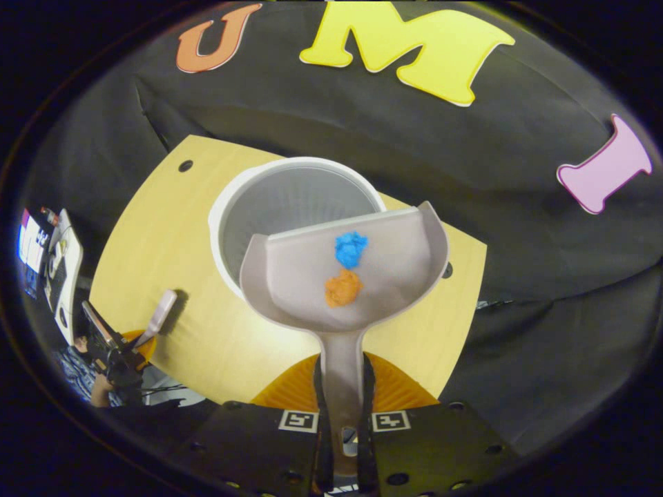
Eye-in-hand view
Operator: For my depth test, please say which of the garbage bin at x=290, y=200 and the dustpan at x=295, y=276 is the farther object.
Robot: garbage bin
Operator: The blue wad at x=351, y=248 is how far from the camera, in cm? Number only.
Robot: 21.3
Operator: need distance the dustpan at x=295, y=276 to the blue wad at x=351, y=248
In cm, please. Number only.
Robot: 6.5
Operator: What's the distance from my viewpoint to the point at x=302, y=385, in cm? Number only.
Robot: 9.1
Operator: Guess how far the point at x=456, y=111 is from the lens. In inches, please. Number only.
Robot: 11.1
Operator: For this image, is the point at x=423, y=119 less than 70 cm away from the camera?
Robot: Yes
